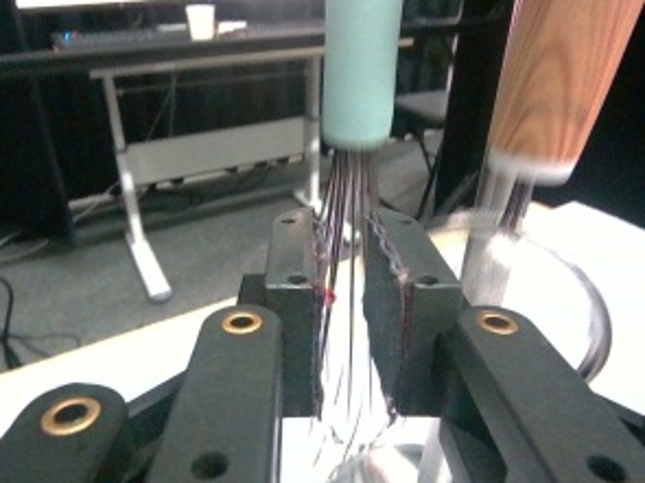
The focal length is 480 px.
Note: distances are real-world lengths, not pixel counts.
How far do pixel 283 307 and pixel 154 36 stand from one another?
55.28 inches

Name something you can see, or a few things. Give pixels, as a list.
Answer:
- whisk wires (344,224)

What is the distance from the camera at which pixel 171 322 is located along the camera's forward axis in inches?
19.35

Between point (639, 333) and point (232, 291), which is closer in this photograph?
point (639, 333)

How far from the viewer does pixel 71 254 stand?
1.687m

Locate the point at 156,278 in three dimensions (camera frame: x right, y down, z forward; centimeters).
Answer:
(-54.5, 12.1, 152.8)

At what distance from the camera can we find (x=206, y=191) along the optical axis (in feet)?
7.155

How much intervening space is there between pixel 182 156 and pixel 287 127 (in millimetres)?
411

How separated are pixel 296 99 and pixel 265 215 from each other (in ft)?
1.709

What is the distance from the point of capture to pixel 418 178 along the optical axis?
2382 millimetres

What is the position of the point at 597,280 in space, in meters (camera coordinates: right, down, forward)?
(0.316, 0.045, 0.562)

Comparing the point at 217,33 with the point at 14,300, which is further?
the point at 14,300

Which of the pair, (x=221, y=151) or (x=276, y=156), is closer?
(x=221, y=151)

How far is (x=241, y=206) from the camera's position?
205.6cm

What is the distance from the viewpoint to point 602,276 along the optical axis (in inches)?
22.37

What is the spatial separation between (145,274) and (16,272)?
477 mm

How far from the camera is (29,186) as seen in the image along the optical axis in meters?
1.492

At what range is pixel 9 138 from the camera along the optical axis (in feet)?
4.683
